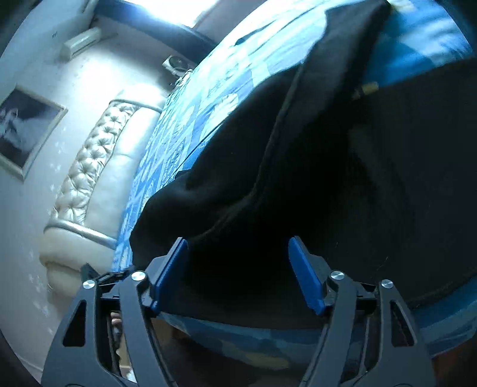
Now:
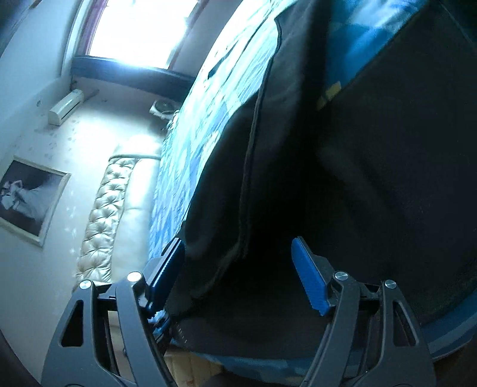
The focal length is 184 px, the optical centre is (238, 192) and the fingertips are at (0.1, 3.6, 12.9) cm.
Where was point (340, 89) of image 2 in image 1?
[377, 89]
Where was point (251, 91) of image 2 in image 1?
[284, 65]
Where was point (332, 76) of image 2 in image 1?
[371, 76]
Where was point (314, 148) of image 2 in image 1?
[344, 129]
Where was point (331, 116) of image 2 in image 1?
[365, 108]
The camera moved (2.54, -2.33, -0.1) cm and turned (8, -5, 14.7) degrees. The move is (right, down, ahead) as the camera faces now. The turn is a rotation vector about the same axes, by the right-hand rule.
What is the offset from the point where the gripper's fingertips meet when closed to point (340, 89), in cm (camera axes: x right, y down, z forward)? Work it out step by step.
Same point in image 1: (377, 89)
Lens distortion: too large to triangulate
Depth by eye ≈ 11.8 cm
Right of the camera ≈ 8.5 cm
Down from the camera ≈ -8.6 cm
From the fingertips = (right, down, depth) − fingertips = (8.5, -8.6, 11.8) − (0.1, 3.6, 12.9) = (8.4, -12.2, -1.1) cm
Would the fingertips close on that exact spot? no
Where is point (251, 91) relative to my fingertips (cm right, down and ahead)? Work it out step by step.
Same point in image 1: (284, 65)
Lens distortion: large, but it mostly cancels out here
Corrected for the turn = (284, 65) rotated by (-8, 5, -14.7) degrees = (268, 89)
Disparity in x = 268 − 251 = 17 px
Pixels from centre = 268 − 238 = 30 px
Depth = (focal length × move right − pixels from centre × move ahead) / disparity = (184 × 2.54 − 30 × (-0.1)) / 17 = (467.36 − (-3)) / 17 = 470.36 / 17 = 27.7 cm
Right of the camera ≈ 2.2 cm
Down from the camera ≈ -17.0 cm
From the fingertips = (right, down, depth) − fingertips = (2.2, -17.0, 27.7) − (0.1, 3.6, 12.9) = (2.1, -20.6, 14.8) cm
Would the fingertips close on that exact spot? no
